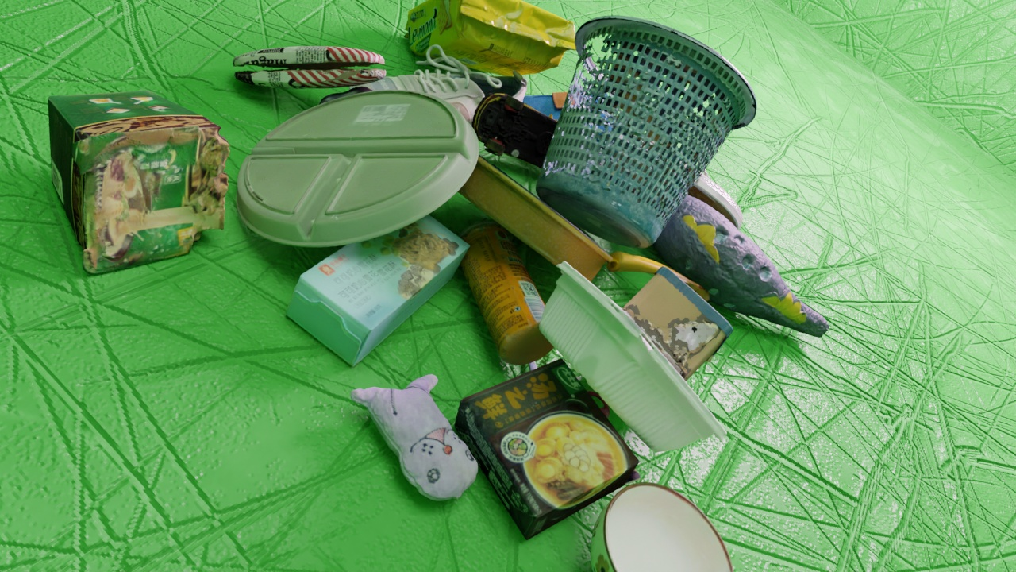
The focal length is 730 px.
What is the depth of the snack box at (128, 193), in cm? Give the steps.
Opposite edges: (136, 91), (136, 265)
Real span ≈ 13.7 cm
Span in the image = 265 - 91 = 174 px
Depth = focal length * real span / span in the image = 730 * 13.7 / 174 = 57.5 cm
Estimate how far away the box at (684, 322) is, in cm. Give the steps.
Opposite edges: (643, 286), (712, 355)
Real span ≈ 9.5 cm
Span in the image = sqrt((712 - 643)^2 + (355 - 286)^2) = 98 px
Depth = focal length * real span / span in the image = 730 * 9.5 / 98 = 70.8 cm
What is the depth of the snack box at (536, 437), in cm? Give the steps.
Opposite edges: (506, 380), (587, 506)
Real span ≈ 12.3 cm
Span in the image = sqrt((587 - 506)^2 + (506 - 380)^2) = 150 px
Depth = focal length * real span / span in the image = 730 * 12.3 / 150 = 59.9 cm
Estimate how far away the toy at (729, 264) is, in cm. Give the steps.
Opposite edges: (682, 200), (820, 337)
Real span ≈ 24.5 cm
Span in the image = sqrt((820 - 682)^2 + (337 - 200)^2) = 194 px
Depth = focal length * real span / span in the image = 730 * 24.5 / 194 = 92.2 cm
